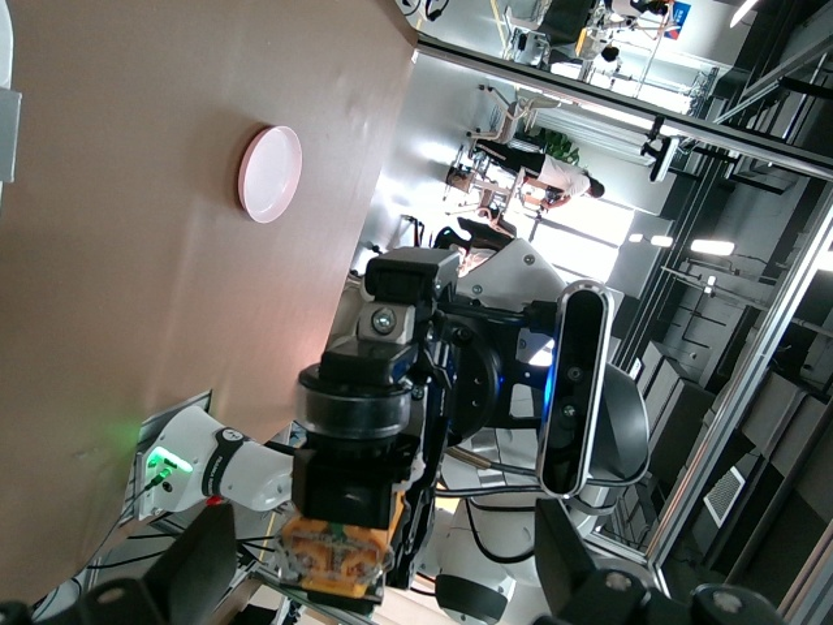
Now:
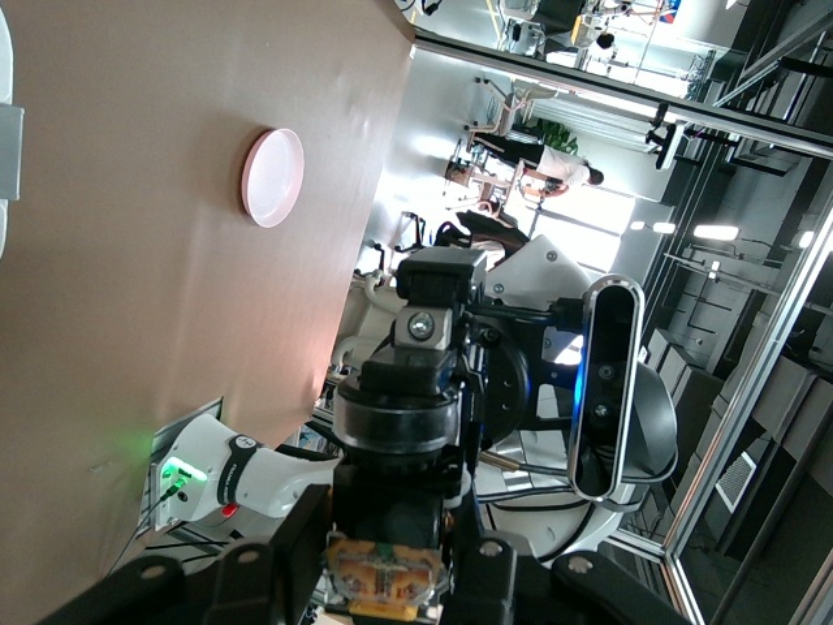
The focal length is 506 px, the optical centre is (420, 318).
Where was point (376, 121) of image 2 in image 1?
[376, 123]
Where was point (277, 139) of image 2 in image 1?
[276, 137]
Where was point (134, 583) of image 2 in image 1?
on the gripper
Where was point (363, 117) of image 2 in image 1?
[363, 119]
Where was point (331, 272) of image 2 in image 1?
[325, 271]
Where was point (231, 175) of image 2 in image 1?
[228, 170]
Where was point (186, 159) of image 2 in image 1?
[184, 152]
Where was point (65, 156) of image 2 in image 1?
[62, 144]
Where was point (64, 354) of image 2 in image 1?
[53, 339]
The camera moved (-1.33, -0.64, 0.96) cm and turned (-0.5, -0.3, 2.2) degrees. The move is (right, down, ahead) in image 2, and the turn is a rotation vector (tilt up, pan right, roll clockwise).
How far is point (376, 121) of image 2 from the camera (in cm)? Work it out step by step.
Match in image 1: (376, 123)
Lens distortion: small
Without the rotation = (376, 123) rotated by (0.5, 0.3, -2.2) degrees = (371, 120)
Disparity in x = 371 − 376 = -5 px, too small to triangulate
Depth by eye ≈ 132.9 cm
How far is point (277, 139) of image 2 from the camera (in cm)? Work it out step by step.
Match in image 1: (276, 137)
Lens distortion: small
Without the rotation = (276, 137) rotated by (0.5, 0.3, -2.2) degrees = (271, 138)
Disparity in x = 271 − 277 = -6 px, too small to triangulate
Depth by eye ≈ 90.0 cm
